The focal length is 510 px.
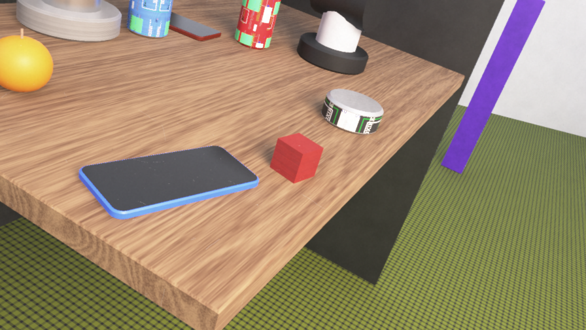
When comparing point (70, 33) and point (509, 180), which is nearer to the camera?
point (70, 33)

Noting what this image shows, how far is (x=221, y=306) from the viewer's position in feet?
1.193

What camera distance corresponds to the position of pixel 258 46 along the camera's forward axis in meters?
0.929

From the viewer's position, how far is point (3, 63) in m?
0.520

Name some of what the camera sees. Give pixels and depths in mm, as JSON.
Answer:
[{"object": "can", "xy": [352, 112], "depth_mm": 693}, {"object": "block", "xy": [296, 157], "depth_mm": 535}, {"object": "phone", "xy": [165, 180], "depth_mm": 469}]

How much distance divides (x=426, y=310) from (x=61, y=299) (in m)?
0.971

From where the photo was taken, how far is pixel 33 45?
0.536 m

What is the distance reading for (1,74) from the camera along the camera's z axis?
52.5 cm

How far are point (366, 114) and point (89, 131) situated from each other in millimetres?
355

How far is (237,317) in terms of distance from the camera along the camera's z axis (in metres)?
1.258

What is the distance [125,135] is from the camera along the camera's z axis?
0.537m

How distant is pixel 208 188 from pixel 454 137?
2.078 m

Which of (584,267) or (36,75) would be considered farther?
(584,267)

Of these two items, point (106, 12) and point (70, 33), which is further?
point (106, 12)

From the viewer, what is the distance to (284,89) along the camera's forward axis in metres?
0.793

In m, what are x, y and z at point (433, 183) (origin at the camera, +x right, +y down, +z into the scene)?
(0.614, 0.082, 2.246)

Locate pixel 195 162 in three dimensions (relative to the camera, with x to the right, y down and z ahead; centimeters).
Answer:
(-9.7, -0.3, 51.2)

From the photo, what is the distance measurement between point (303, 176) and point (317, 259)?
40.74 inches
